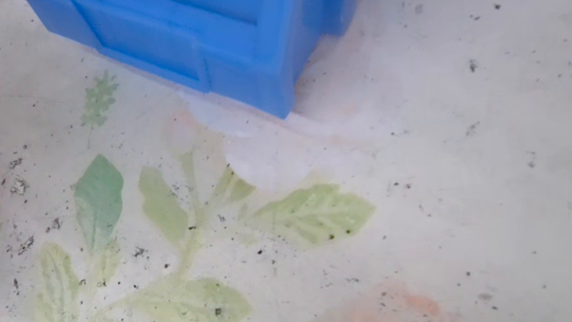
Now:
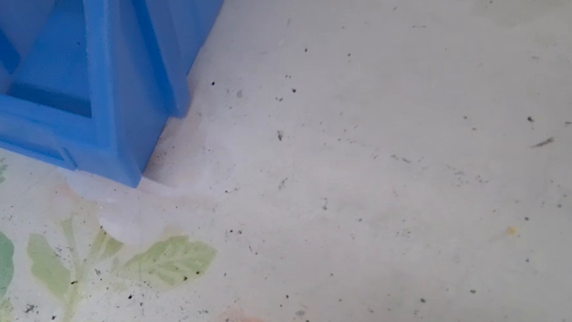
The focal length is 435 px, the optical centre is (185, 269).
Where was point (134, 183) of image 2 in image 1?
[283, 114]
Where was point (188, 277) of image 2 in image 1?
[335, 235]
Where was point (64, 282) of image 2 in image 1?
[180, 227]
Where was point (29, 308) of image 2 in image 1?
[138, 251]
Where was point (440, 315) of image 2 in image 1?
out of view
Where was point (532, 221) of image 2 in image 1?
out of view
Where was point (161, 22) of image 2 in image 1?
out of view
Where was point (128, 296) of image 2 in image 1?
[257, 251]
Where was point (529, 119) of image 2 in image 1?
out of view
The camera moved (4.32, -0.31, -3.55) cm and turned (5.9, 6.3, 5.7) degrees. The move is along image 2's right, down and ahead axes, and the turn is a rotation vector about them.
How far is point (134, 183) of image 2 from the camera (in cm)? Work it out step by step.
Same point in image 1: (283, 114)
Lens distortion: small, but non-square pixels can throw off triangulation
Depth ~ 23.0 cm
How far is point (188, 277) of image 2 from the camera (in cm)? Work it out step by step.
Same point in image 1: (335, 235)
Lens distortion: small
Without the rotation = (335, 235) rotated by (-5.9, -6.3, -5.7) degrees = (281, 268)
Shift in x = 281 - 188 = 93 px
Pixels from centre = 281 - 185 = 96 px
Depth = (focal length * move right - pixels from centre * move ahead) / shift = (435 * 4.32 - 96 * (-3.55)) / 93 = (1879.2 - (-340.8)) / 93 = 2220 / 93 = 23.9 cm
